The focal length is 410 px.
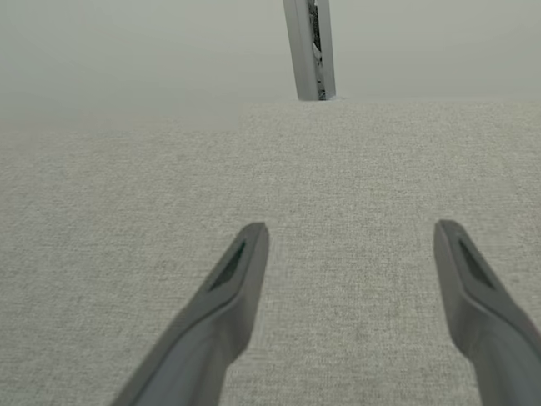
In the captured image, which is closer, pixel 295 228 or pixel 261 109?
pixel 295 228

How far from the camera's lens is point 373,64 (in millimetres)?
629

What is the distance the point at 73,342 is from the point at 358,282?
130mm

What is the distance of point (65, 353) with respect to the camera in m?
0.196

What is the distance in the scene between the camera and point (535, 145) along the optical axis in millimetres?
268

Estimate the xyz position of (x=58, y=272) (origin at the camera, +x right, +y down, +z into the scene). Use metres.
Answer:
(-0.110, 0.036, 0.237)

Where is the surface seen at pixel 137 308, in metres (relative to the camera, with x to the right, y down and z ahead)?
(-0.061, 0.050, 0.207)

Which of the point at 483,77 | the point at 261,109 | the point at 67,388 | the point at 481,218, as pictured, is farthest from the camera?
the point at 483,77

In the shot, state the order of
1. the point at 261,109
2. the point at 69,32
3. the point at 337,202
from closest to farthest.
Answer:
the point at 337,202 < the point at 261,109 < the point at 69,32

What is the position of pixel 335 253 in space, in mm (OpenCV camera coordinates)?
(33, 26, 211)

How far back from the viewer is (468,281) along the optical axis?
0.081 metres

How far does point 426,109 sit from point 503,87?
0.351m

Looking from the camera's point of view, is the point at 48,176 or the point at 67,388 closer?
the point at 67,388

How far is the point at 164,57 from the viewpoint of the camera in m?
0.687

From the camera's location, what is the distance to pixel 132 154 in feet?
1.109

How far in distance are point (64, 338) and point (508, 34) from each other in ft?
2.080

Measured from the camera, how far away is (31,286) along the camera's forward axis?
0.232m

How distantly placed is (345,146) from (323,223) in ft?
0.290

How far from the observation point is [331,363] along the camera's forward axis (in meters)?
0.166

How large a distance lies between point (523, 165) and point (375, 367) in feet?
0.582

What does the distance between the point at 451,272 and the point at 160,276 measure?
166mm

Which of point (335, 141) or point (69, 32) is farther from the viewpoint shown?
point (69, 32)

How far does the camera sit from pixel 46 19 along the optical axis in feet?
2.268
